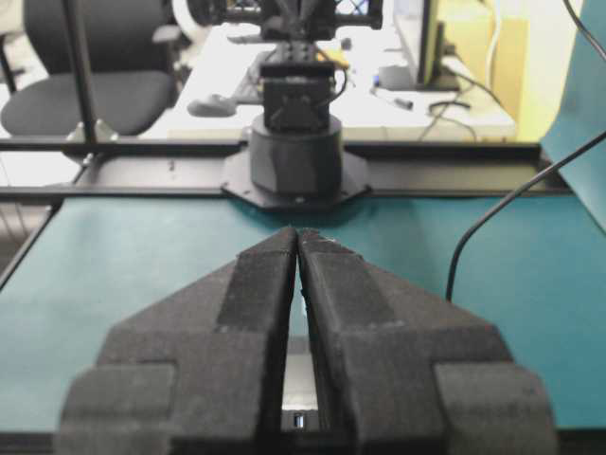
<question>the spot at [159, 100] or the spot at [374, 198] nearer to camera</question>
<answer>Comparing how far the spot at [159, 100] and the spot at [374, 198] are from the camera, the nearer is the spot at [374, 198].</answer>
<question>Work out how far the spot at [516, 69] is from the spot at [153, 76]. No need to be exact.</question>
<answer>In the real scene, the spot at [516, 69] and the spot at [153, 76] are separated by 1.1 m, point to point.</answer>
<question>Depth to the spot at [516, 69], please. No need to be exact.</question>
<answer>The photo places the spot at [516, 69] at a depth of 1.8 m.</answer>
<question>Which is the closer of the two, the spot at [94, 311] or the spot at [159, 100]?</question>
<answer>From the camera's viewpoint, the closer of the spot at [94, 311] and the spot at [159, 100] is the spot at [94, 311].</answer>
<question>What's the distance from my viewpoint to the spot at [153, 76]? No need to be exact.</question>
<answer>The depth of the spot at [153, 76] is 2.0 m.</answer>
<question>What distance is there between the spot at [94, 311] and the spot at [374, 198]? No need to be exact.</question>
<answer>Between the spot at [94, 311] and the spot at [374, 198], the distance is 0.4 m.</answer>
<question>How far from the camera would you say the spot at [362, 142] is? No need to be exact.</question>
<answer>The spot at [362, 142] lies at roughly 0.9 m from the camera.</answer>
